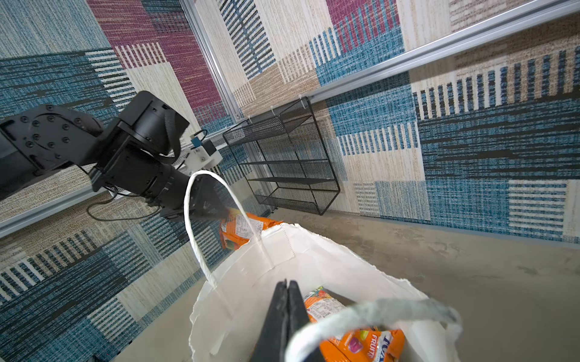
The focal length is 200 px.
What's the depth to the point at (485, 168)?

423 mm.

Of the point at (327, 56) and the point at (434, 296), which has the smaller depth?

The point at (434, 296).

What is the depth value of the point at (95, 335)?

581 mm.

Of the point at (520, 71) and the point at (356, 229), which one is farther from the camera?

The point at (356, 229).

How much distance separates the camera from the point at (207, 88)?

805 mm.

